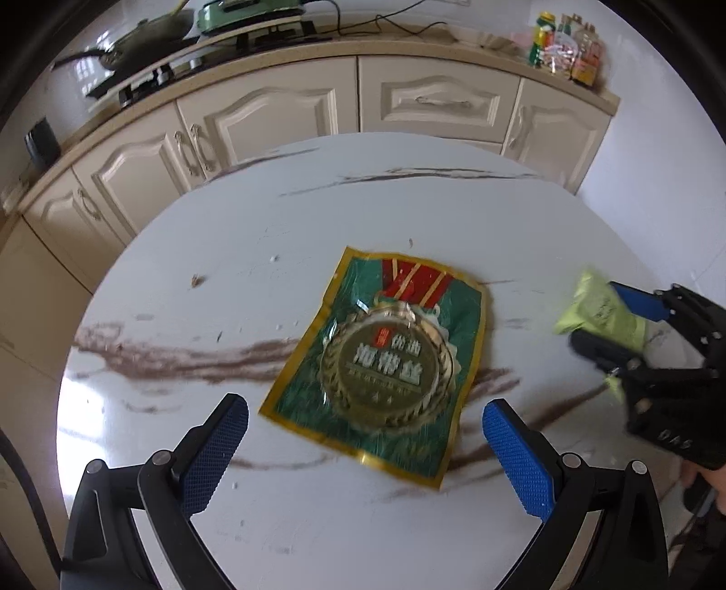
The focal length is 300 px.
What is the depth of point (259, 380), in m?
0.189
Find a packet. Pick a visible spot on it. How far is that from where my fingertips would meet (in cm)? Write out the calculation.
Where the fingertips would meet: pixel (359, 397), depth ≈ 13.1 cm
Packet: pixel (376, 380), depth ≈ 17.9 cm
Forward = object depth - fingertip depth = 17.9 - 13.1 = 4.8 cm
Right of the fingertips ≈ 1.1 cm
Down from the fingertips ≈ 0.2 cm
Straight-line distance = √(forward² + right² + down²) = √(4.8² + 1.1² + 0.2²) = 4.9 cm
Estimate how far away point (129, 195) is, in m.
0.640
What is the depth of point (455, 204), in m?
0.266
